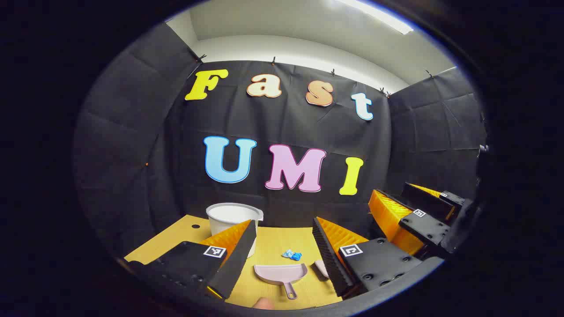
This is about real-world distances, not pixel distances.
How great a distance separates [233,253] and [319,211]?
89.0 cm

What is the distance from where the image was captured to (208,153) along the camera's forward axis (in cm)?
79.8

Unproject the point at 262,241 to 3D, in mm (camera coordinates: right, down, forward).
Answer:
(-103, 497, 656)

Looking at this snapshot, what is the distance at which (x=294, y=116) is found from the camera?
33.88 inches

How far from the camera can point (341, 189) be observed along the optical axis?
0.877 m

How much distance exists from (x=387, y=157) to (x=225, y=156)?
3.924 ft

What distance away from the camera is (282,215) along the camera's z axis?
0.849 m

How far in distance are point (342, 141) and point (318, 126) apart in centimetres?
19.9

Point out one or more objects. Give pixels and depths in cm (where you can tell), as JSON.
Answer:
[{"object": "crumpled blue scrap", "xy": [291, 253], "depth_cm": 52.9}, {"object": "smooth scoop-shaped dustpan", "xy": [280, 274]}, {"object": "white bin", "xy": [232, 219]}]

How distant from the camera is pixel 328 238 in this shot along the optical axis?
9.7cm

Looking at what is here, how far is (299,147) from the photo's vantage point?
854 mm

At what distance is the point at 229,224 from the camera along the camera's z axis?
0.445 m

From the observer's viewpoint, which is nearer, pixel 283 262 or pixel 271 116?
pixel 283 262

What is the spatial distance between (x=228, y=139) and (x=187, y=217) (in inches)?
26.99

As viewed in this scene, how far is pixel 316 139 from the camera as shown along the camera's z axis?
2.846 ft

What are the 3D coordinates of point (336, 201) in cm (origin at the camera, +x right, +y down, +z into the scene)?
(37.5, 31.5, 87.6)

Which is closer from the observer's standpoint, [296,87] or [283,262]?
[283,262]
